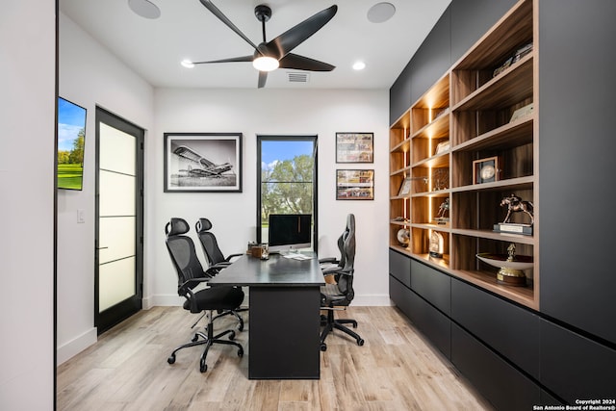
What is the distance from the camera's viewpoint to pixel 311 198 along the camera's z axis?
4082 millimetres

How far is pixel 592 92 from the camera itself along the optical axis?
1.09 m

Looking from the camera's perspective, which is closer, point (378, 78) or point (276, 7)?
point (276, 7)

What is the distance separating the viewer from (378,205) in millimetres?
3920

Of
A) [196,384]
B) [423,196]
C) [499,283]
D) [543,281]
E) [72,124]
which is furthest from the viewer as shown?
[423,196]

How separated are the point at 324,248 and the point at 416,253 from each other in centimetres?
127

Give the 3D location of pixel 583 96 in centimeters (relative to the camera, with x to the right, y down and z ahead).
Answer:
(111, -44, 112)

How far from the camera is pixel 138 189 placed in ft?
12.0

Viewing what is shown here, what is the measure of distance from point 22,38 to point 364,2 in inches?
86.7

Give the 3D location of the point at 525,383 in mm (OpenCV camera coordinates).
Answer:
(1111, 912, 1425)

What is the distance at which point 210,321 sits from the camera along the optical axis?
249cm

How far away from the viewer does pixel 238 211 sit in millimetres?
3898

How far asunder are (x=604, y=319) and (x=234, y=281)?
1915 millimetres

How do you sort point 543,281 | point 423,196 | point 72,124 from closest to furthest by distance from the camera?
point 543,281 → point 72,124 → point 423,196

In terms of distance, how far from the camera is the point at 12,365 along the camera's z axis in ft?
3.73

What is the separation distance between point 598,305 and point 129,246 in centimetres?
415

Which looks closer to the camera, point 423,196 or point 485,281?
point 485,281

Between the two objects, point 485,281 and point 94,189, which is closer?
point 485,281

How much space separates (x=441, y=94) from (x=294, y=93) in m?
2.02

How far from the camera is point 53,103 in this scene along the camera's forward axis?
1331mm

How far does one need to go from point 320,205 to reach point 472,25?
254 cm

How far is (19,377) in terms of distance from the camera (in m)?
1.16

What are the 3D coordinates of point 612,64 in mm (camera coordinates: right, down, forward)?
(1117, -519, 1021)
